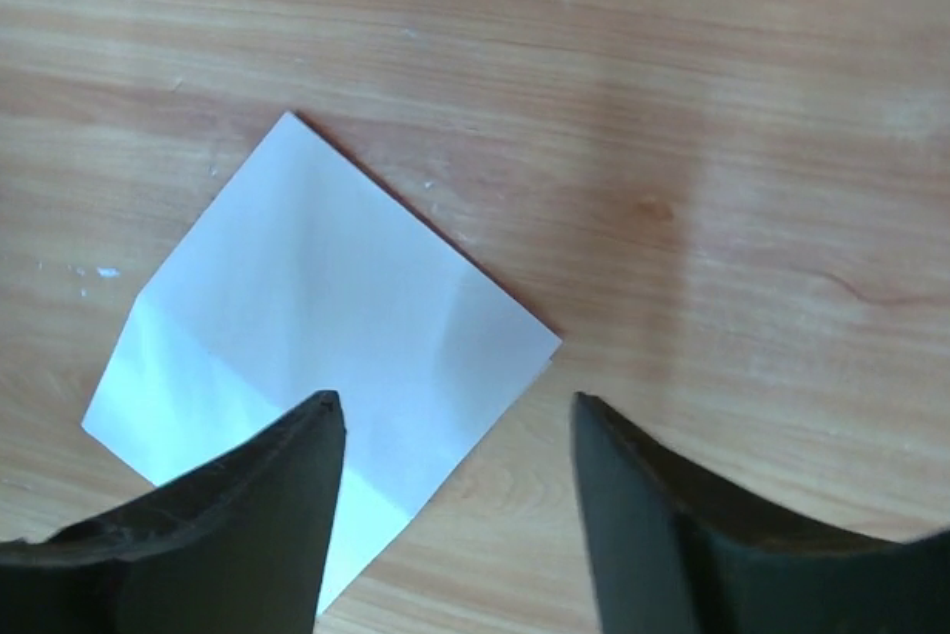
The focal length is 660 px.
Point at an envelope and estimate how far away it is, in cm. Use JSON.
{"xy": [310, 295], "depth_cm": 20.6}
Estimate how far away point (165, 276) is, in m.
0.216
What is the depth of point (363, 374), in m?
0.209
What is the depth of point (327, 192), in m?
0.196
